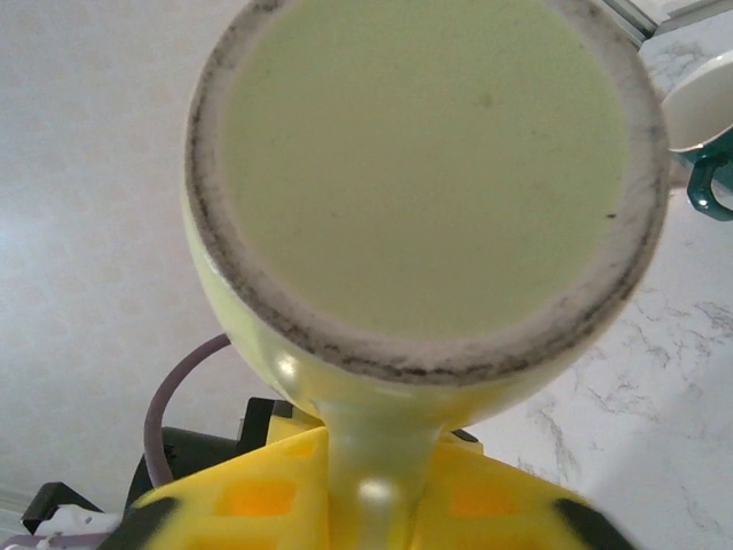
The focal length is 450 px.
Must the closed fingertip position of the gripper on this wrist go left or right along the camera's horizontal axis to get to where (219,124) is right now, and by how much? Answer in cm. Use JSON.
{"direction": "left", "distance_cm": 2.2}

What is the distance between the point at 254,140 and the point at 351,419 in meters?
0.043

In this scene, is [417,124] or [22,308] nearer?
[417,124]

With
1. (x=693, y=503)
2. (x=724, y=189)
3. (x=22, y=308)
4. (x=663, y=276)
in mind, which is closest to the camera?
(x=693, y=503)

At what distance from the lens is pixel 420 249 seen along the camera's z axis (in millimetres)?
61

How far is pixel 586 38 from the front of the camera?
0.221 ft

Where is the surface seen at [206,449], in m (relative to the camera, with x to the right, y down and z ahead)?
(-0.083, 0.089, 0.234)

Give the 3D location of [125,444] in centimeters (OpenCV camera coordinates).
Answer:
(-35.6, 24.4, 66.1)

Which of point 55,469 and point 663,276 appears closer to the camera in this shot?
point 663,276

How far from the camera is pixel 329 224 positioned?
0.202 ft

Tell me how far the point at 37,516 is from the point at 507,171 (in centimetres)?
43.5

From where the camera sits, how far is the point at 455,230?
0.203ft

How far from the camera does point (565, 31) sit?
6.7 centimetres

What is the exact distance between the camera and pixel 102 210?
56.4 cm

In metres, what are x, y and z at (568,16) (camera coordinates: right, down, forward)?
(0.031, -0.040, 0.068)

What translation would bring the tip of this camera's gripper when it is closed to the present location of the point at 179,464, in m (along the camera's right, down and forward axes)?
(-0.094, 0.057, 0.131)

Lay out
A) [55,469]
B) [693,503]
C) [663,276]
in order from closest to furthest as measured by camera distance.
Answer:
[693,503]
[663,276]
[55,469]

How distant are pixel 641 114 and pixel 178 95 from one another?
1.926ft

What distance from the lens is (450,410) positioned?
0.064m

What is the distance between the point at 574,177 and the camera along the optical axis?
6.3 centimetres

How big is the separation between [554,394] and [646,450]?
11.9cm

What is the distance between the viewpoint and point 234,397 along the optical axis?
655mm

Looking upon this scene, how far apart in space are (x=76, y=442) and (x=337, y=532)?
72.9 centimetres

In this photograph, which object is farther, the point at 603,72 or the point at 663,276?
the point at 663,276

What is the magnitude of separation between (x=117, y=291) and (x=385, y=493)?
2.036 feet

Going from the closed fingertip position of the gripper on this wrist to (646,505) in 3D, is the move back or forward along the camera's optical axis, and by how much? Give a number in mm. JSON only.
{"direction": "forward", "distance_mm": 257}

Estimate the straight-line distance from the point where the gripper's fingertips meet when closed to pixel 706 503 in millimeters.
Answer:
349
